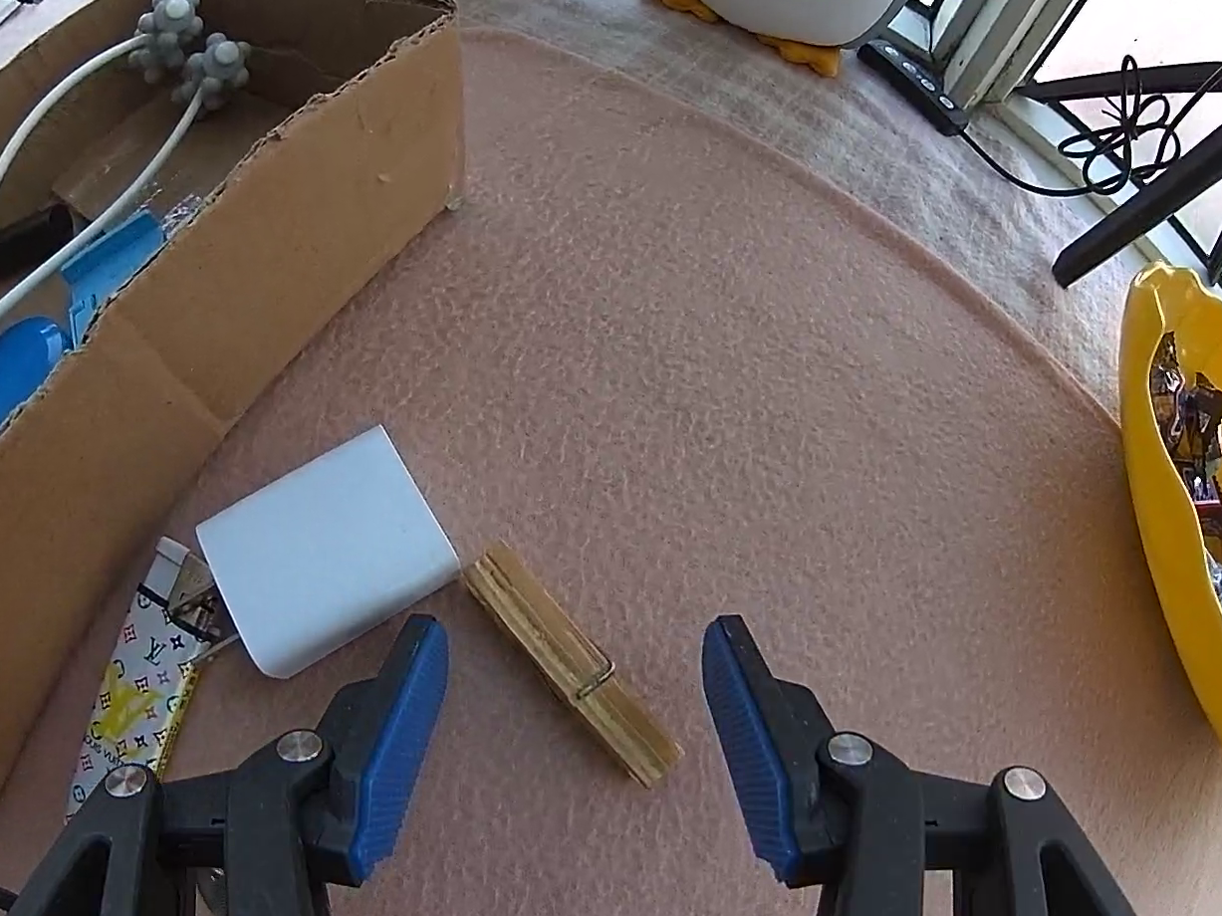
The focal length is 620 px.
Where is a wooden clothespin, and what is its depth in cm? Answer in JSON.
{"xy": [572, 661], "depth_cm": 11.8}
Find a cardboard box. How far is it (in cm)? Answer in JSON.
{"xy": [91, 504], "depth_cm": 9.6}
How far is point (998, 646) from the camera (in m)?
0.14
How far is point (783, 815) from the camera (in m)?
0.07
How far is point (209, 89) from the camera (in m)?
0.14
